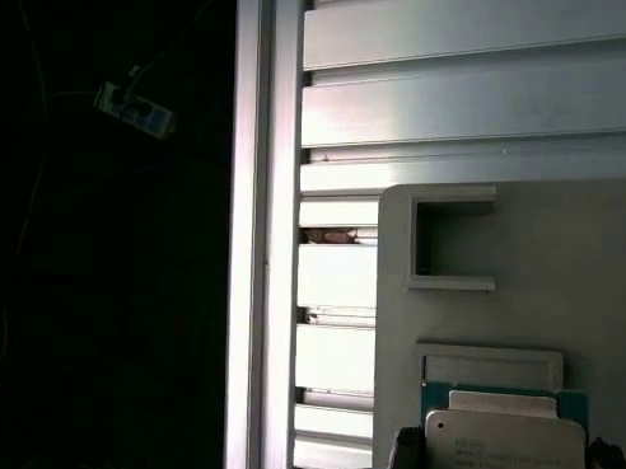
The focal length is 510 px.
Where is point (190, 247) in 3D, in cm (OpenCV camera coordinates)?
(-27.5, 2.9, 111.1)

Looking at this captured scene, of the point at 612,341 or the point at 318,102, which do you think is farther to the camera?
the point at 318,102

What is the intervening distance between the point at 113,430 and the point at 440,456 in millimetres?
1151

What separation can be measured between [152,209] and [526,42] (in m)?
1.038

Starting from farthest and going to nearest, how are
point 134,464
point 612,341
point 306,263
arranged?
point 134,464, point 306,263, point 612,341

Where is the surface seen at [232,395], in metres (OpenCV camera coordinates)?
(-0.037, 0.074, 0.224)

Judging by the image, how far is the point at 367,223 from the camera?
0.729ft

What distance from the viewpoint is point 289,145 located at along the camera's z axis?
23.4cm

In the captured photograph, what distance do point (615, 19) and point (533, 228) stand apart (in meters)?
0.086

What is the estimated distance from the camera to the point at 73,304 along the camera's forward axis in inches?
46.05

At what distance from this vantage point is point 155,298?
1.116 metres

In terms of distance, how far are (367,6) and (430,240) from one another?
4.28 inches

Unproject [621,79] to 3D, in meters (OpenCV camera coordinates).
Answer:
(0.119, -0.060, 0.206)

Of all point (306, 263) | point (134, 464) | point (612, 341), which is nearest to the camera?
point (612, 341)

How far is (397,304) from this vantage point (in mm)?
213

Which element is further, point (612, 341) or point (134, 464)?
point (134, 464)

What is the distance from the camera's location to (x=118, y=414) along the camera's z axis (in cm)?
111.1

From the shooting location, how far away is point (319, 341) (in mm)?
224

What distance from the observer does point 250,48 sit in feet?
0.792

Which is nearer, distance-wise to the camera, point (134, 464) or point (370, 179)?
point (370, 179)

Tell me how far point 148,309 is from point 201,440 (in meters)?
0.314

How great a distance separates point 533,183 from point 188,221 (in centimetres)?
98.4

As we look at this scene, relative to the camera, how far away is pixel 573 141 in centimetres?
21.3
